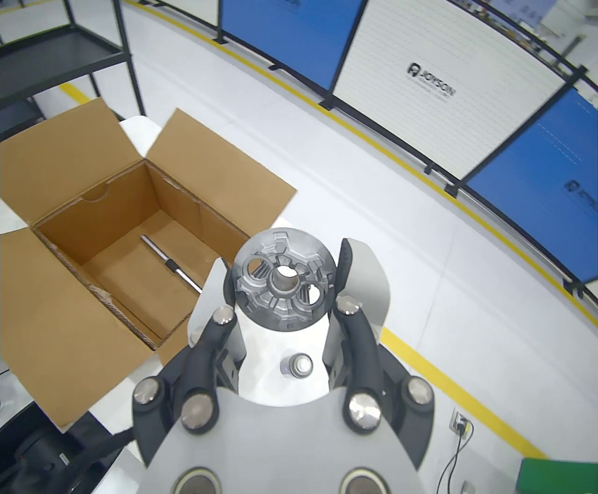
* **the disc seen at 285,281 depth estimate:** 11.3 centimeters
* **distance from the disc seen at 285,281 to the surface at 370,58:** 237.8 centimeters
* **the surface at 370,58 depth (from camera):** 172.4 centimeters
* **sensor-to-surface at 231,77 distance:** 205.2 centimeters
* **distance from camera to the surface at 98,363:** 26.6 centimeters
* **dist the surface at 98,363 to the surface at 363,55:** 245.1 centimeters
